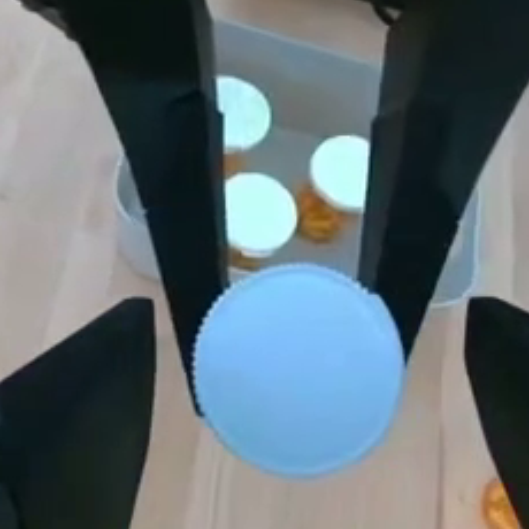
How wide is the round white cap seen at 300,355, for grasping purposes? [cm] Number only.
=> 2.7
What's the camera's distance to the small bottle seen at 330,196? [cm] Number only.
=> 40.6
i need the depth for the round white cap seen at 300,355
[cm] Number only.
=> 9.5
